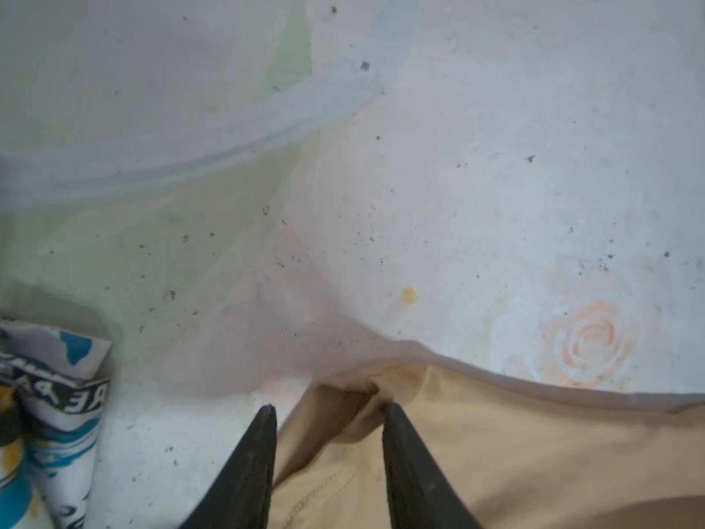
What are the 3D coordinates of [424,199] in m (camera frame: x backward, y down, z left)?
(-0.113, -0.023, -0.027)

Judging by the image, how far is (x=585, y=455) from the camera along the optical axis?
140 millimetres

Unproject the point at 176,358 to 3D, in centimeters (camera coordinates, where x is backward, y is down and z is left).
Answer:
(-9.9, 3.0, 6.1)

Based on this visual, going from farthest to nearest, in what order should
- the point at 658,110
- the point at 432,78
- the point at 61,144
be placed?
1. the point at 658,110
2. the point at 432,78
3. the point at 61,144

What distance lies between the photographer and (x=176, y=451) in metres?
0.103

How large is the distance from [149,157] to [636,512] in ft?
0.818

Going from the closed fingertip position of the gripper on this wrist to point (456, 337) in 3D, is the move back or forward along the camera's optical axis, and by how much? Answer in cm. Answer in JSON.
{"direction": "forward", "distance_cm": 2.7}

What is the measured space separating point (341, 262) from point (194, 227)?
5.2 cm

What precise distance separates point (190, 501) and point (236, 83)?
5.42 inches

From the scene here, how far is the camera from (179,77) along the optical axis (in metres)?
0.089

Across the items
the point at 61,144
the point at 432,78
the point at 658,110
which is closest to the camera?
the point at 61,144

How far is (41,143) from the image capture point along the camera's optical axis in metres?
0.083

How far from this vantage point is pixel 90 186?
3.43 inches

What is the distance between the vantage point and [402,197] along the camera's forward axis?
111 mm

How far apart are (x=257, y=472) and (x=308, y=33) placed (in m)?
0.121

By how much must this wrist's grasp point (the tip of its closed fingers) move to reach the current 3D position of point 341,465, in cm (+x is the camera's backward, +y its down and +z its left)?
(-1.9, 2.3, -0.3)

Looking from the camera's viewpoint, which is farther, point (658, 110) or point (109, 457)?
point (658, 110)

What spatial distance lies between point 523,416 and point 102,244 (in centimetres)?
16.8

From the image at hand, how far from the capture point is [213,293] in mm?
99

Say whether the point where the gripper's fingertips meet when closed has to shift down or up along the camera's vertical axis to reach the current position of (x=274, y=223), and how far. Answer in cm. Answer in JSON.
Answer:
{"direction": "up", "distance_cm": 6.2}

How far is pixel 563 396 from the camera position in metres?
0.137

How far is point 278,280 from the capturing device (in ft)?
0.341

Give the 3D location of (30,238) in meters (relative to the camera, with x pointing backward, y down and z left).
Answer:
(-0.085, -0.007, 0.100)

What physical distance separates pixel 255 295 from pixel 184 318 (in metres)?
0.024

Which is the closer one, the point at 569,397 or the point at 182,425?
the point at 182,425

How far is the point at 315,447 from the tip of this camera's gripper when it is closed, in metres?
0.026

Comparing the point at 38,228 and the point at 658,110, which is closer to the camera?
the point at 38,228
